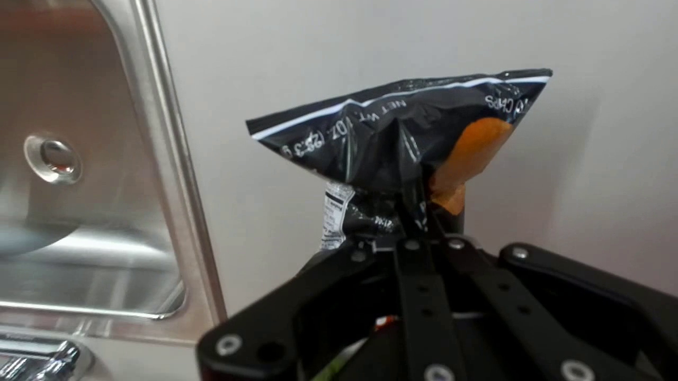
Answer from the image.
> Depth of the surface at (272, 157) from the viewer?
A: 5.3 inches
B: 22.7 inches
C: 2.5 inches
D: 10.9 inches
D: 10.9 inches
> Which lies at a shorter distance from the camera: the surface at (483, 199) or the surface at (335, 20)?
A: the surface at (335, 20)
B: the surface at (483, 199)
A: the surface at (335, 20)
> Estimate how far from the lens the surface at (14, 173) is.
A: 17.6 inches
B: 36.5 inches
A: 17.6 inches
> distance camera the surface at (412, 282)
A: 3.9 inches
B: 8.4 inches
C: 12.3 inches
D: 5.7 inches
A: 3.9 inches
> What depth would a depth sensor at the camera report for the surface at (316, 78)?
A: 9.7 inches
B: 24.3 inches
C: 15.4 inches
A: 9.7 inches
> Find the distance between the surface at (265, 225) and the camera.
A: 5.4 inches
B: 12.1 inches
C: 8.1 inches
B: 12.1 inches
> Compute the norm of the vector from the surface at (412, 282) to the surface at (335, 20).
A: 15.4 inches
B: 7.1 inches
B: 7.1 inches
